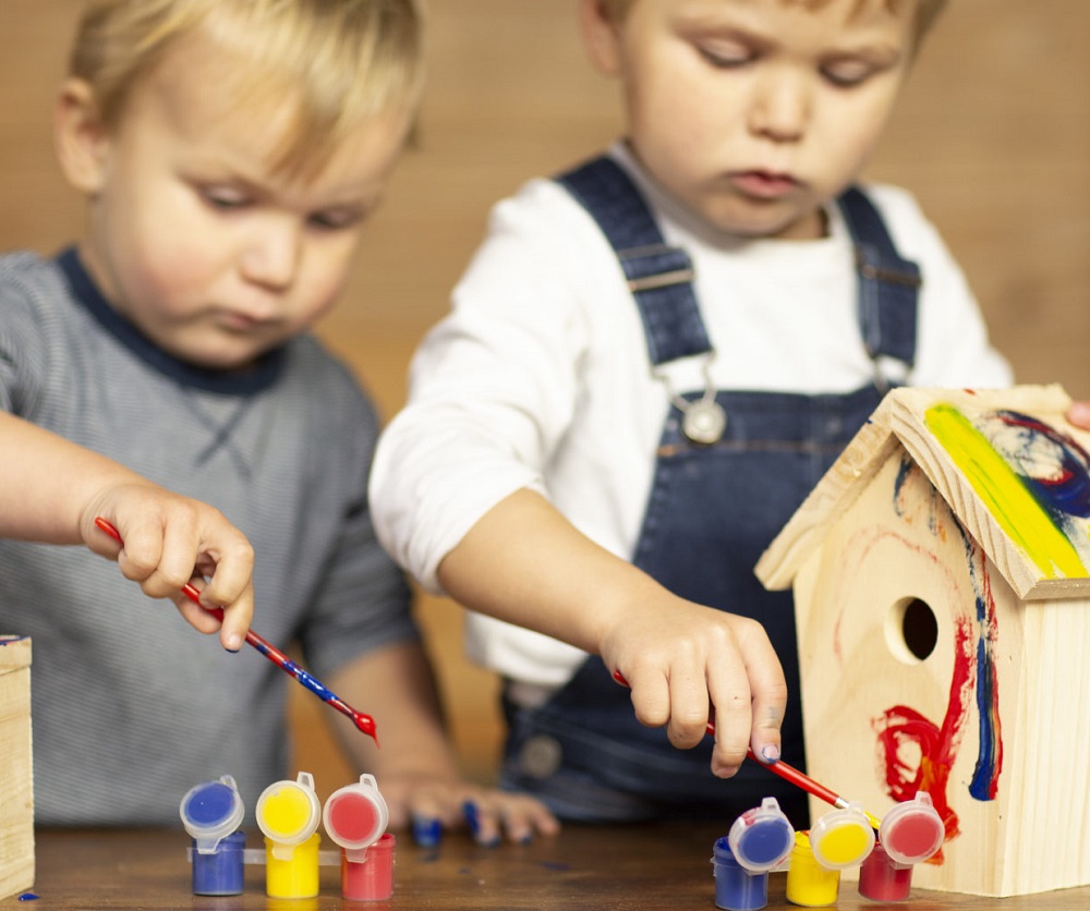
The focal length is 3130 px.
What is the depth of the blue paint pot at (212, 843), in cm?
134.3
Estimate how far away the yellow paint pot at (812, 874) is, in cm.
133.3
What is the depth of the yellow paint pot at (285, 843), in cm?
132.6
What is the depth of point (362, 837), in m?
1.321
